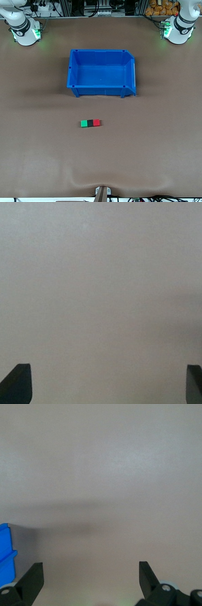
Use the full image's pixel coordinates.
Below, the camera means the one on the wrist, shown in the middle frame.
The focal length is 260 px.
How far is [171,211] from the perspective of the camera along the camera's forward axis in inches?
22.04

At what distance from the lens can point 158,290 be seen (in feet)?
1.95

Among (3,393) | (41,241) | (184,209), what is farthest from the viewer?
(41,241)

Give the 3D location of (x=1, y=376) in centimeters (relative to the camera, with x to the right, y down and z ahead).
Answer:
(-23.8, 17.6, 67.5)

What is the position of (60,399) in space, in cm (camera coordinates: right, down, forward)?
(-9.7, 23.3, 67.1)

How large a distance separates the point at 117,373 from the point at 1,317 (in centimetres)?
30.7

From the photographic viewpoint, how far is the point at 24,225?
60.2 centimetres

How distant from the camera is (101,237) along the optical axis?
58.8 cm

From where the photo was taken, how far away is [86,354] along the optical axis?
25.22 inches

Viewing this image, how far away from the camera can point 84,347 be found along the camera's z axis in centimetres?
63.8

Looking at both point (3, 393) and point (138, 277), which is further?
point (138, 277)

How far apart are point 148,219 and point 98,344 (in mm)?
309

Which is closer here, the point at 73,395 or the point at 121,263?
the point at 121,263

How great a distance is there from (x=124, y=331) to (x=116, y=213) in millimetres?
270

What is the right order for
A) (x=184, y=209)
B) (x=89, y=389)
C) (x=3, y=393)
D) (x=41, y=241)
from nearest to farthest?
(x=3, y=393), (x=184, y=209), (x=41, y=241), (x=89, y=389)

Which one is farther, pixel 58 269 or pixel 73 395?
pixel 73 395

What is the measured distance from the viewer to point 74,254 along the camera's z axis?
0.60 metres

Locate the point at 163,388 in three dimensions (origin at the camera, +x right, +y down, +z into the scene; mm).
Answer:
(150, 202, 634)

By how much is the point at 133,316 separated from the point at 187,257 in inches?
7.21

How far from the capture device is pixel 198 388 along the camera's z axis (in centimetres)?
12.3

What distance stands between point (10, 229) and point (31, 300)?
0.557 feet

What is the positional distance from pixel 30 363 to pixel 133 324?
0.26 meters

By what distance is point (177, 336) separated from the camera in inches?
23.90
